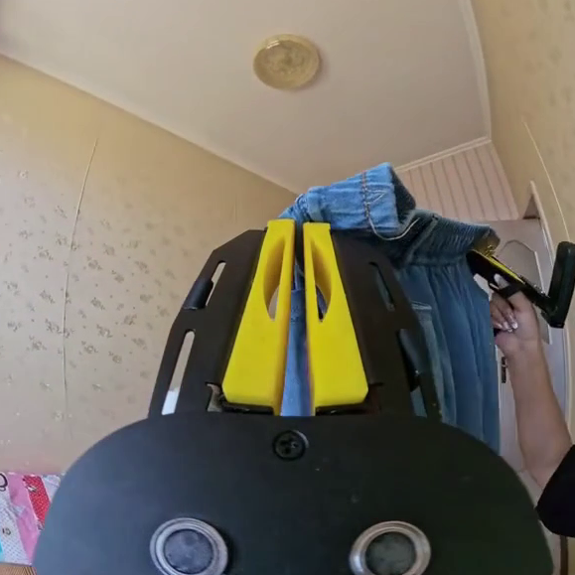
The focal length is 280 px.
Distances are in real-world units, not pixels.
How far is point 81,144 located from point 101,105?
17.20 inches

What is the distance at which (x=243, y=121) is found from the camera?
230.5cm

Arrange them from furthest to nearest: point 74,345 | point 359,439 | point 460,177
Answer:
point 460,177, point 74,345, point 359,439

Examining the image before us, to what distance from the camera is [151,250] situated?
220.0 cm

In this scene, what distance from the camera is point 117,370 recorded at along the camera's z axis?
6.301 ft

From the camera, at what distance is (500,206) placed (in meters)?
2.551

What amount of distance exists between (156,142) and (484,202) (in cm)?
359.5

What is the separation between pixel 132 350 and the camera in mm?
2032

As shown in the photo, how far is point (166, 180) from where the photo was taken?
230.9 cm

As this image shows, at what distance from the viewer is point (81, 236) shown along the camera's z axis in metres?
1.756

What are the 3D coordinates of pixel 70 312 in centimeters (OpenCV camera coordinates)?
(-153.5, 25.0, 168.2)

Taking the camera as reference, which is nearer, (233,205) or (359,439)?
(359,439)

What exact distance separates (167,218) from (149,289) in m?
0.639

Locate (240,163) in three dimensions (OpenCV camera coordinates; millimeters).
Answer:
(-555, -1399, 2980)

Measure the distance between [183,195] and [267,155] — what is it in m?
1.079

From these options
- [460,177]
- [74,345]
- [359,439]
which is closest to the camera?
[359,439]

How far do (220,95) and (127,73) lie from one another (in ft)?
2.681

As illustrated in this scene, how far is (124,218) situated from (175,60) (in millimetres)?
1309

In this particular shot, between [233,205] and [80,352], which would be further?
[233,205]

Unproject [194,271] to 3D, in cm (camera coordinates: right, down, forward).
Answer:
(-84.1, -12.3, 247.0)

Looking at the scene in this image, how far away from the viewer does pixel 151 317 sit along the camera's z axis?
85.60 inches

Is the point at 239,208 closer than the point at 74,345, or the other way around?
the point at 74,345

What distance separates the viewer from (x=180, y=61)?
1552mm
